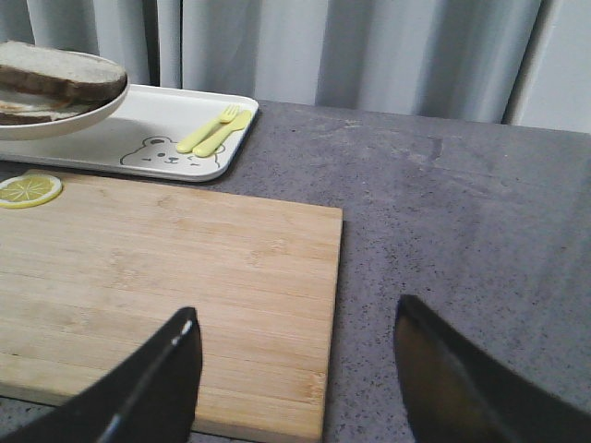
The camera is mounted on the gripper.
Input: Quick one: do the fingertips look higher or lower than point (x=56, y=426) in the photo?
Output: higher
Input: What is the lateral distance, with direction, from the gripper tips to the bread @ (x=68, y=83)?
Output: left by 8.8 inches
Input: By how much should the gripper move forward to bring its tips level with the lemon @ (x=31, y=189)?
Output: 12.3 inches
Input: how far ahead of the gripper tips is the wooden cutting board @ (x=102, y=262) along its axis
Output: 8.7 inches
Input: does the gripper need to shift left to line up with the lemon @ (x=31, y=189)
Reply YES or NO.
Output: YES
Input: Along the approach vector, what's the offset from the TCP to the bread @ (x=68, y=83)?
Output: 14.2 inches
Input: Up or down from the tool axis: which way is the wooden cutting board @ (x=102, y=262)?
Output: down
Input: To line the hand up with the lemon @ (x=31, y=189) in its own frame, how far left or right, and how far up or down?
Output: left by 9.9 inches and down by 2.4 inches
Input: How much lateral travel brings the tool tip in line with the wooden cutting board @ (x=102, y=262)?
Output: left by 6.0 inches
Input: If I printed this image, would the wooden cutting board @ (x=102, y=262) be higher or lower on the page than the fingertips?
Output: higher
